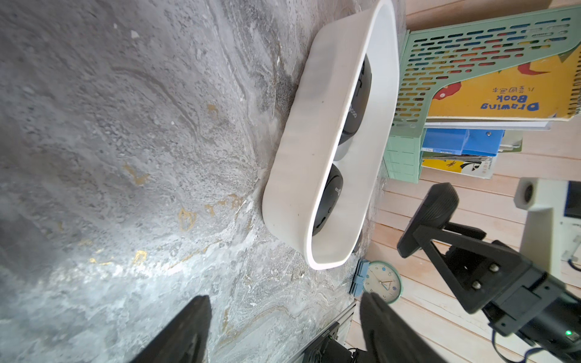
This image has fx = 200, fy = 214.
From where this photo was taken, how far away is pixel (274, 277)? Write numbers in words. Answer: ten inches
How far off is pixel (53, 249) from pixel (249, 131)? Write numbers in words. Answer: five inches
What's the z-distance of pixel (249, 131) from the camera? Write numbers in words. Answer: seven inches
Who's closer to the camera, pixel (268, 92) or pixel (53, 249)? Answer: pixel (53, 249)
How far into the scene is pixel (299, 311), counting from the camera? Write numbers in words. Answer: thirteen inches
